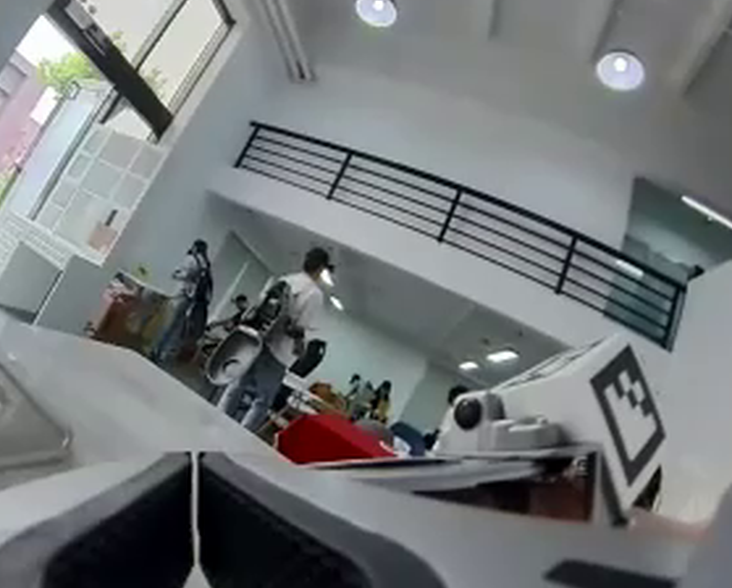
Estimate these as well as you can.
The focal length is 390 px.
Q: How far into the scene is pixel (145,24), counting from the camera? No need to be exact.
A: 11 feet.
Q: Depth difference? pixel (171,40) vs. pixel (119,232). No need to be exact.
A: 4 feet.
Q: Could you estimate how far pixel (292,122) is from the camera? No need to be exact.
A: 19 feet.
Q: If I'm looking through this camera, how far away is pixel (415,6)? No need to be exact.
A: 17 feet.
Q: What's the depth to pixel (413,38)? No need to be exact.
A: 19 feet.
